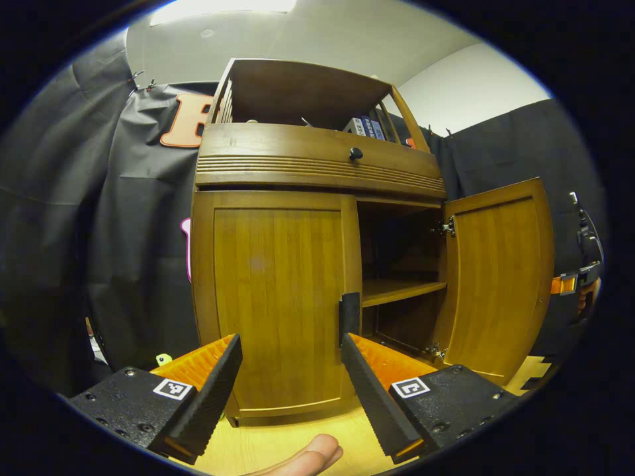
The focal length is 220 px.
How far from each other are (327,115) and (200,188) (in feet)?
2.158

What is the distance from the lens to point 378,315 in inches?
28.99

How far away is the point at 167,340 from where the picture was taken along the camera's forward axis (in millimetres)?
473

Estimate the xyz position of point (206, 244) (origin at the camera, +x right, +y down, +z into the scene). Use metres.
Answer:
(-0.158, 0.010, 0.272)

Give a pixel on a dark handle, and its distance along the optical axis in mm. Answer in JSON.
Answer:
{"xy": [349, 312], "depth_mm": 311}

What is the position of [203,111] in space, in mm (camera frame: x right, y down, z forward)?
(-439, -597, 621)

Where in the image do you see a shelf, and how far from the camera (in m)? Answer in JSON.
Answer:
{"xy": [401, 289], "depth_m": 0.444}

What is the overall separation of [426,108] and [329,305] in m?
1.799

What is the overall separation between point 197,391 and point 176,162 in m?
0.737

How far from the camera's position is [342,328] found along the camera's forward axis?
31.3 cm

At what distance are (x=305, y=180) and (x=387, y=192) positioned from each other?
0.167m

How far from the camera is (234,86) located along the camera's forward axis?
0.470 metres

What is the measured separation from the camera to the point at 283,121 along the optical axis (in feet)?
2.365

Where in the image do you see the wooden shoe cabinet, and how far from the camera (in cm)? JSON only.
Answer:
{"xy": [318, 165], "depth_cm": 34.0}

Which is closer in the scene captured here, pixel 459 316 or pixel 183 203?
pixel 459 316

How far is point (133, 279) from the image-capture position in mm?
429

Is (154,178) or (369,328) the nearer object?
(154,178)

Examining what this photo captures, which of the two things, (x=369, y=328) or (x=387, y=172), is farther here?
(x=369, y=328)

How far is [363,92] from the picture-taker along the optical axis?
568mm

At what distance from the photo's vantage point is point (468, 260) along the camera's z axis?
38.4cm
